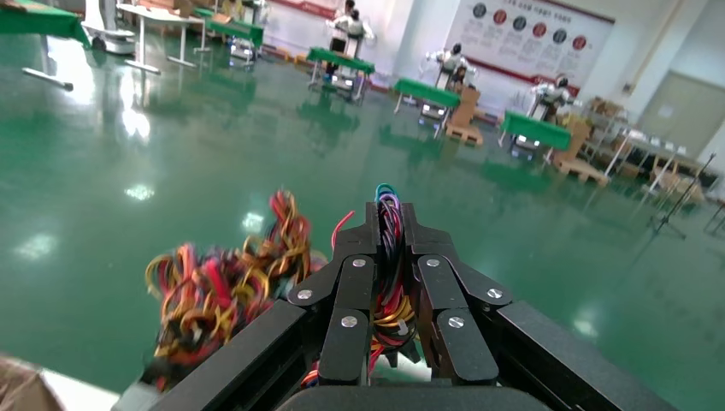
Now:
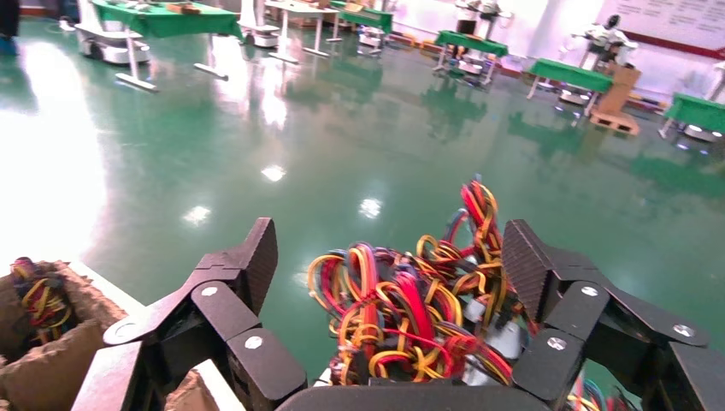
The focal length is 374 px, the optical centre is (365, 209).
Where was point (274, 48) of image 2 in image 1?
[131, 55]
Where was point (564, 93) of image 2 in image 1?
[425, 109]
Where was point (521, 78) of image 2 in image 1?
[388, 94]
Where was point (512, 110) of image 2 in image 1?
[382, 123]
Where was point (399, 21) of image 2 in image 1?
[272, 35]
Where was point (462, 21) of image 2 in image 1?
[333, 39]
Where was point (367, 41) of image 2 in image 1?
[238, 53]
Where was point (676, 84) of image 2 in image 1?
[508, 102]
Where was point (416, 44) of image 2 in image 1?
[290, 59]
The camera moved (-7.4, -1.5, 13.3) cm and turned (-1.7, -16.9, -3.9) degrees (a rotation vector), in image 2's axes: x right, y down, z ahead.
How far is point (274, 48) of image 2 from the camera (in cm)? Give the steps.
Match in image 1: (131, 55)
Lens distortion: small
With the camera's turn undone = (131, 55) rotated by (1.7, 16.9, 3.9) degrees = (272, 51)
Disparity in y = 51 − 48 = 3 px, too small to triangulate
Depth by eye ≈ 512.7 cm
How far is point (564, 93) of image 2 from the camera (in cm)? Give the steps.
Match in image 1: (425, 109)
Lens distortion: small
With the camera's turn undone = (425, 109) rotated by (1.7, 16.9, 3.9) degrees = (557, 95)
Disparity in x = 557 − 564 = -7 px, too small to triangulate
Depth by eye ≈ 560.1 cm
